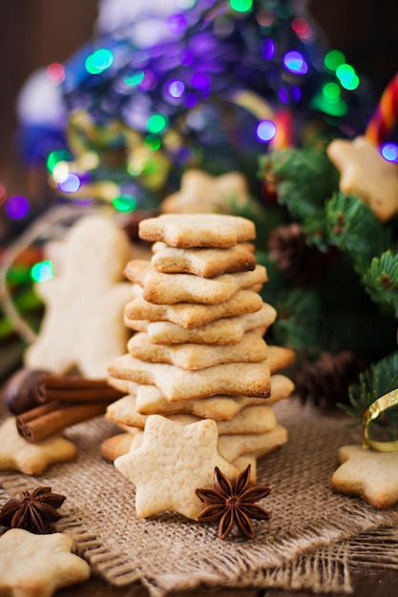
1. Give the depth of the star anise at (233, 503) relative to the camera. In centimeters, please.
40.9 cm.
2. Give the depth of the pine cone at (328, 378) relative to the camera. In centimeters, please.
51.9 cm.
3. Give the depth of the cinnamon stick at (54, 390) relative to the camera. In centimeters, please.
48.9 cm.
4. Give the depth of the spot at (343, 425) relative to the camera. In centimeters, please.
50.7 cm.
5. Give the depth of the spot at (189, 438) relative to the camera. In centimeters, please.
41.9 cm.
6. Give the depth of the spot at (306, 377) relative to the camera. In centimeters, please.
52.5 cm.
